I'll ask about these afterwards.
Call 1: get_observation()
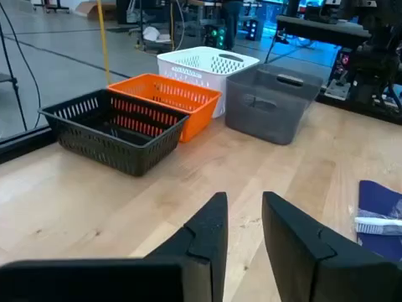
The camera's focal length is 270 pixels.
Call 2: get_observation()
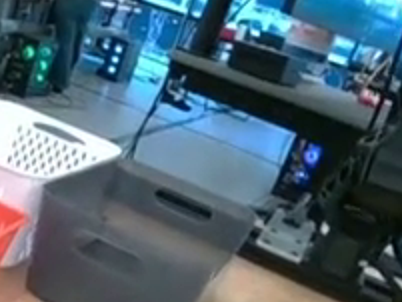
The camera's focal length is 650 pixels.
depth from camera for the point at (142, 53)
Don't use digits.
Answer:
Five hundred twenty-two centimetres
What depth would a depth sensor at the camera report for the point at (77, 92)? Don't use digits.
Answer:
Five hundred forty centimetres
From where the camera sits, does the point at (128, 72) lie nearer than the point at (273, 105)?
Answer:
No
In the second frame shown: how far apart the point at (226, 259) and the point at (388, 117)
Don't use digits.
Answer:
Twenty-three centimetres
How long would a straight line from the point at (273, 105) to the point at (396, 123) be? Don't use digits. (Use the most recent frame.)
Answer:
Fifty centimetres
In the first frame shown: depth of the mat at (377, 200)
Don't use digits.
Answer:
Thirty-three centimetres
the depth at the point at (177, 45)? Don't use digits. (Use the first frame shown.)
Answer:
Four hundred forty-four centimetres
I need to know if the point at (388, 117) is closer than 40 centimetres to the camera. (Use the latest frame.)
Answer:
No
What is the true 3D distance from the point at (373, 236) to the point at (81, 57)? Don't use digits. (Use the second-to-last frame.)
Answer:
Four hundred thirteen centimetres
